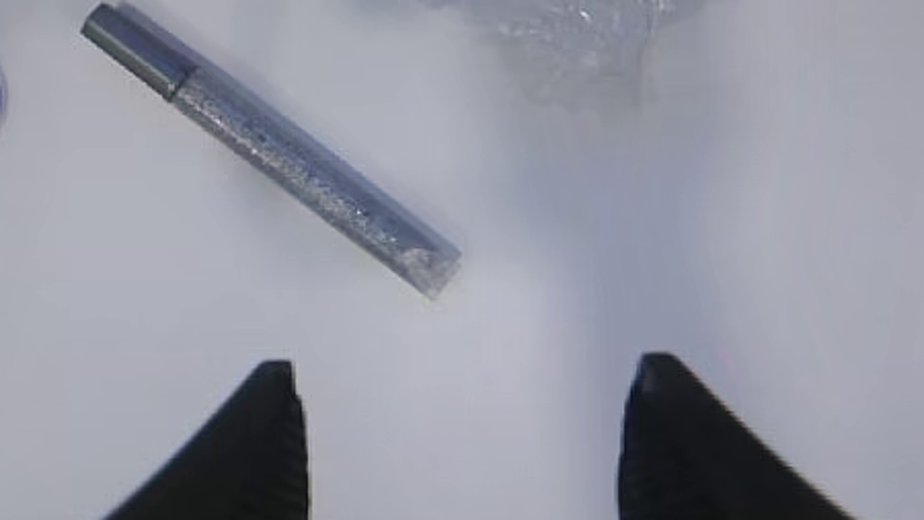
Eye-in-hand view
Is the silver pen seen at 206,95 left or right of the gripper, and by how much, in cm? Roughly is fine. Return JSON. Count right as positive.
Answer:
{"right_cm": -7}
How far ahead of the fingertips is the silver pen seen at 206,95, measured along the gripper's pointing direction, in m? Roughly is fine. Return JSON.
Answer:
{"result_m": 0.18}
